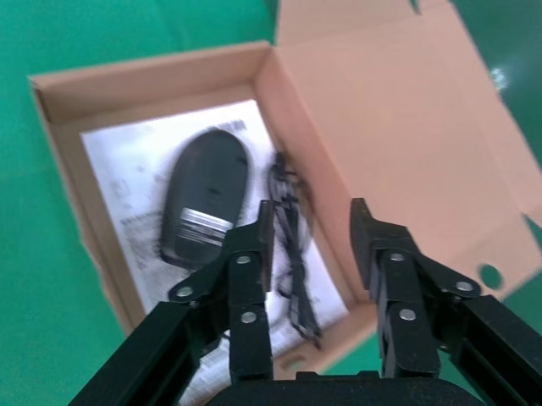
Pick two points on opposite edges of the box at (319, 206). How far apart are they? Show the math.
Real size ≈ 24.4 cm
Opposite edges: (264, 42), (364, 339)
Size in pixels = √((364 - 264)² + (339 - 42)²) = 313 px
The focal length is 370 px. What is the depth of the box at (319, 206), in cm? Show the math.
Distance from the camera = focal length × real size / size in pixels = 370 × 24.4 / 313 = 28.8 cm
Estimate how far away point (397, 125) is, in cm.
32.1
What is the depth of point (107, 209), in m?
0.26
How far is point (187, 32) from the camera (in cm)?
33.5
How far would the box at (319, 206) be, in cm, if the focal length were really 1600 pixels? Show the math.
Distance from the camera = focal length × real size / size in pixels = 1600 × 24.4 / 313 = 124.7 cm
